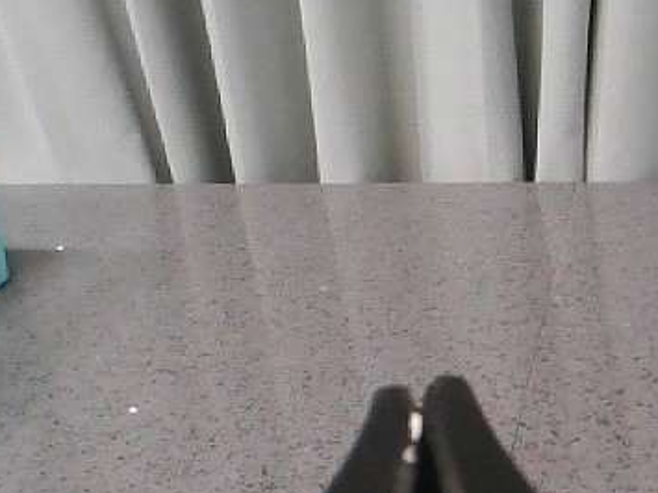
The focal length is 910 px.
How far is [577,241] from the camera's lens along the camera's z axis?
2.100 feet

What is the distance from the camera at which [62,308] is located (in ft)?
2.174

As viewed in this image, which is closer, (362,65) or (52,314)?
(52,314)

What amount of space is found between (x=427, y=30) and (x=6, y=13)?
1.256 ft

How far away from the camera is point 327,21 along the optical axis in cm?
75.5

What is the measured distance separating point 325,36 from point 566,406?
411 mm

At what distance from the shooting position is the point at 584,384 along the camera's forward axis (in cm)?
48.5

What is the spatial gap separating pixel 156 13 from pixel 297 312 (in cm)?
34.4

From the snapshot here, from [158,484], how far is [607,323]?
0.268m

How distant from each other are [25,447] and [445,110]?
0.417m

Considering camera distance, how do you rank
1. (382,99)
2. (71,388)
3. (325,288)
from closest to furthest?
(71,388) < (325,288) < (382,99)

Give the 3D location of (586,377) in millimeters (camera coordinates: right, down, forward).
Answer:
(140, 71, 490)

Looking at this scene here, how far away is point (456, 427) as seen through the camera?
99mm

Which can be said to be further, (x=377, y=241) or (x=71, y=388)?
(x=377, y=241)

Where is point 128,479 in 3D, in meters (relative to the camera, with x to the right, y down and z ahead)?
(-0.099, 0.115, 0.476)

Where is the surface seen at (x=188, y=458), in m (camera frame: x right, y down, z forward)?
(-0.071, 0.108, 0.483)

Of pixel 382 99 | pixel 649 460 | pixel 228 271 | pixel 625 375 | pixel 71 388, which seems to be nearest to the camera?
pixel 649 460

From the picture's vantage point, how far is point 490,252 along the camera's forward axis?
0.645m

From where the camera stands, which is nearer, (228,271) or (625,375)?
(625,375)

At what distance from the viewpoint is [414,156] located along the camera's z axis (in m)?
0.806

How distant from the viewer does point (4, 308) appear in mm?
675

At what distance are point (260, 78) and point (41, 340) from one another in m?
0.314

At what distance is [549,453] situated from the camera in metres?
0.440
